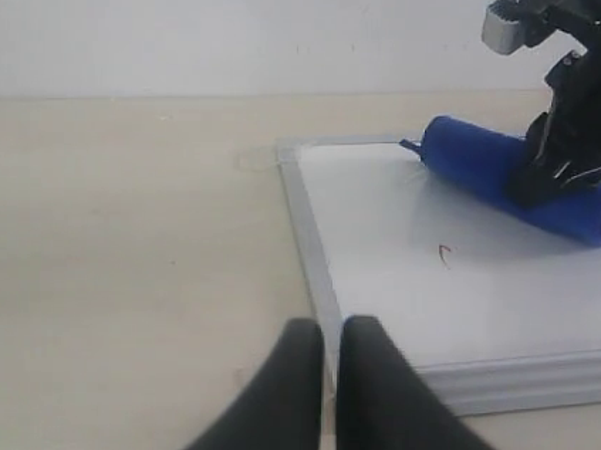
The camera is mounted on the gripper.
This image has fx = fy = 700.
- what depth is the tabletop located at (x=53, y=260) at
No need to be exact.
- 459 millimeters
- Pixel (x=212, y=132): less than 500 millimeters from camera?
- no
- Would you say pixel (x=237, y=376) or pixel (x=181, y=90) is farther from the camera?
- pixel (x=181, y=90)
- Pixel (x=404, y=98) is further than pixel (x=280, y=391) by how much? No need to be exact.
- 602 millimeters
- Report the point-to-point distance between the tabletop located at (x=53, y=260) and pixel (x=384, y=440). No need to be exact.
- 416 millimeters
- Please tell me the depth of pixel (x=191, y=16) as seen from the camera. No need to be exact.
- 640 millimeters
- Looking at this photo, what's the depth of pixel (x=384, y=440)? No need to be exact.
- 78 millimeters
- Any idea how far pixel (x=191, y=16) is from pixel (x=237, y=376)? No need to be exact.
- 383 millimeters
